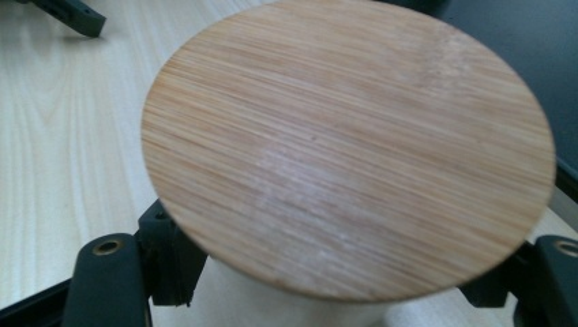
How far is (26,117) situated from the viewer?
0.598 feet

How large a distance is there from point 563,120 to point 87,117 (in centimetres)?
27.4

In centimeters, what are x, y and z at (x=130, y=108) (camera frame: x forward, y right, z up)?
(18.6, -10.0, 3.5)

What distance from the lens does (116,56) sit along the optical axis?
21.6cm

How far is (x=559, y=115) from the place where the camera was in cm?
16.2

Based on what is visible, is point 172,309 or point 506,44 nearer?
point 172,309

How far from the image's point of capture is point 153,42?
0.225 meters

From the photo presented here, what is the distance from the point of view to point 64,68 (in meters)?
0.208

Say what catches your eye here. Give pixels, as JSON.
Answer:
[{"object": "round bamboo lid", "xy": [348, 146]}]

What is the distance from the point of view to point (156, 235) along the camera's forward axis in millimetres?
70

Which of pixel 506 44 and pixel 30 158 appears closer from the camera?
pixel 30 158

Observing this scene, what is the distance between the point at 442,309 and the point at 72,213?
176mm

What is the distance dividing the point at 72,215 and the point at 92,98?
85 millimetres

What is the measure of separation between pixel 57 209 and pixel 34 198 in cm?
1.6

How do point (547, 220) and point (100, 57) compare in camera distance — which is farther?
point (100, 57)

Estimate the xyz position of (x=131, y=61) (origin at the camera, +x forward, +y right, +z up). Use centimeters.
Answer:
(21.3, -11.3, 7.3)

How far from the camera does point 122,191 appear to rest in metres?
0.153

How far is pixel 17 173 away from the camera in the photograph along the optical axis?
0.525ft
